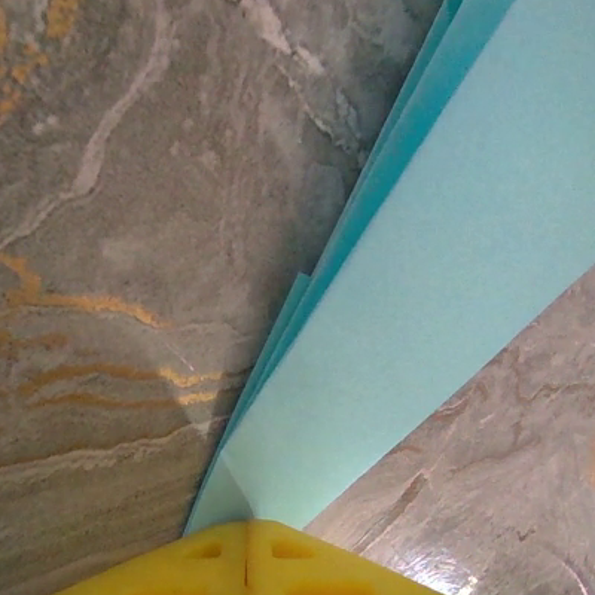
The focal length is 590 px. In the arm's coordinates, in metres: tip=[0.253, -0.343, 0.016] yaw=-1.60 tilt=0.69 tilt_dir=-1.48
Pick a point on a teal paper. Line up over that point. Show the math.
Teal paper: pixel (564, 134)
Where the gripper would land: (235, 549)
Gap right in the picture ≈ 0.033 m
Gap up in the picture ≈ 0.063 m
Picture right, in the arm's axes = (cos(yaw), sin(yaw)) = (cos(-1.60), sin(-1.60)) = (-0.029, -1.000)
Picture up, in the arm's axes = (-sin(yaw), cos(yaw)) = (1.000, -0.029)
Move = gap right × picture right + gap up × picture up = 0.033 × (-0.029, -1.000) + 0.063 × (1.000, -0.029) = (0.062, -0.035) m
New position = tip + move = (0.253, -0.343) + (0.062, -0.035) = (0.315, -0.378) m
Length of the move = √(0.062² + (-0.035)²) = 0.071 m
Lined up before moving (within 0.02 m)? 0.071 ≥ 0.02, so no
